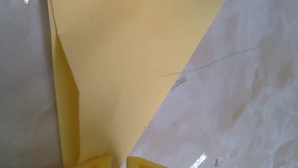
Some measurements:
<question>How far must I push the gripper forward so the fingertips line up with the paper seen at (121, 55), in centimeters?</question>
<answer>Still 1.3cm.</answer>
